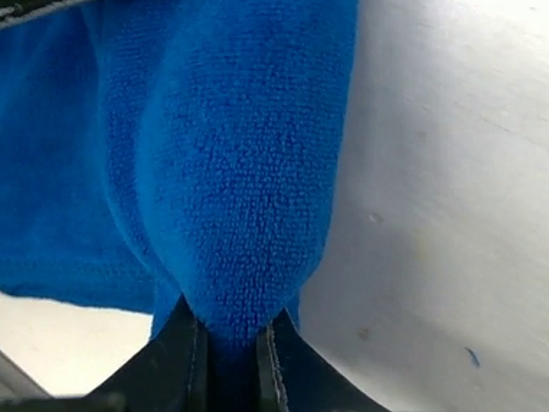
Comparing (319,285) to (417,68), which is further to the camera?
(319,285)

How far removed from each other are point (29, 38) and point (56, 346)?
12.7 centimetres

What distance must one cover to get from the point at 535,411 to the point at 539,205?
0.055 metres

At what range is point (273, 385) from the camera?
0.279 ft

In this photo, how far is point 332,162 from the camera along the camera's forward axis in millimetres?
128

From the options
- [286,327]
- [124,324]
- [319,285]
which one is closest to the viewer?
[286,327]

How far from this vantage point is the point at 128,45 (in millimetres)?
136

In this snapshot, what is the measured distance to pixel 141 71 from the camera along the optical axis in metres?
0.135

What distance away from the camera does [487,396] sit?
15.4cm

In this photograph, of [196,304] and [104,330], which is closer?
[196,304]

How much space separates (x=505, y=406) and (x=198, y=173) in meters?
0.105

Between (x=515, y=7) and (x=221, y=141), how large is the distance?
0.246ft

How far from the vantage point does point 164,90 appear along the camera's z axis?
12.7cm

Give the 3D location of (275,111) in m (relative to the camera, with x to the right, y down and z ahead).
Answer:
(0.000, -0.019, 0.119)

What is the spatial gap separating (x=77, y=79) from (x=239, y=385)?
110 millimetres

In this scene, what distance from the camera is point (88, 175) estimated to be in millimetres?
179

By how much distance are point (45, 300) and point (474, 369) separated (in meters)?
0.167

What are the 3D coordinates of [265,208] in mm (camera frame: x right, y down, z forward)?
(-2, 1, 115)

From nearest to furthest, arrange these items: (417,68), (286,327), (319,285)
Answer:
1. (286,327)
2. (417,68)
3. (319,285)

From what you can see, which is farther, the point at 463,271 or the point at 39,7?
the point at 463,271

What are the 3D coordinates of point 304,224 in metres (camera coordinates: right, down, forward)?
(0.006, 0.004, 0.119)

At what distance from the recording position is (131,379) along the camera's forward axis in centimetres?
8.5

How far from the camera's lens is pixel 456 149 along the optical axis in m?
0.146
